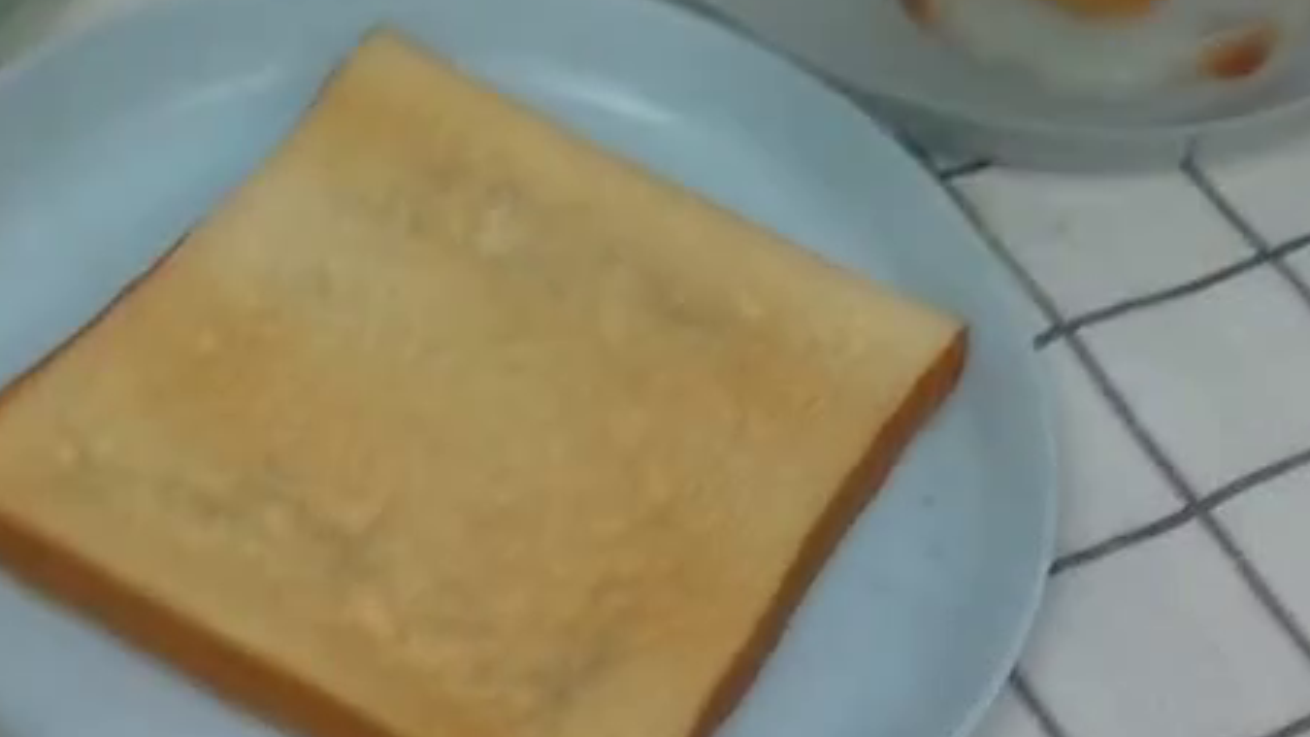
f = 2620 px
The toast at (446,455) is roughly 11.0 centimetres across.
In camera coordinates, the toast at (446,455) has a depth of 38.4 centimetres.
